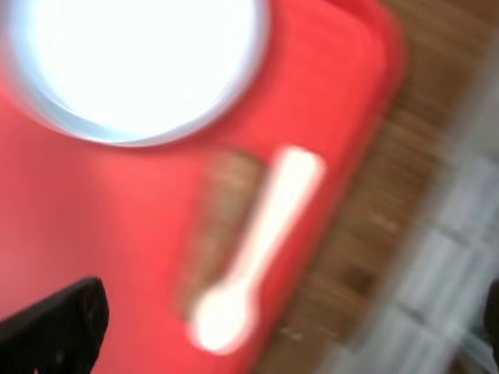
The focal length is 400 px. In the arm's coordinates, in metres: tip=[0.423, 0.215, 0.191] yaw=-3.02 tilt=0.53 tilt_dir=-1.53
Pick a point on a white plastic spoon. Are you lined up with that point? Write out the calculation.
White plastic spoon: pixel (222, 324)
Spot straight below the gripper: (284, 227)
Error right in the picture ~ -0.043 m
Error up in the picture ~ -0.068 m
Picture right, in the arm's axes = (cos(yaw), sin(yaw)) = (cos(-3.02), sin(-3.02)) = (-0.993, -0.121)
Picture up, in the arm's axes = (-sin(yaw), cos(yaw)) = (0.121, -0.993)
Move = error right * picture right + error up * picture up = -0.043 * (-0.993, -0.121) + (-0.068) * (0.121, -0.993) = (0.034, 0.073) m
New position = tip + move = (0.423, 0.215) + (0.034, 0.073) = (0.457, 0.288) m
Distance to move = sqrt(0.034**2 + 0.073**2) = 0.081 m
Lined up (within 0.02 m)? 0.081 >= 0.02, so no
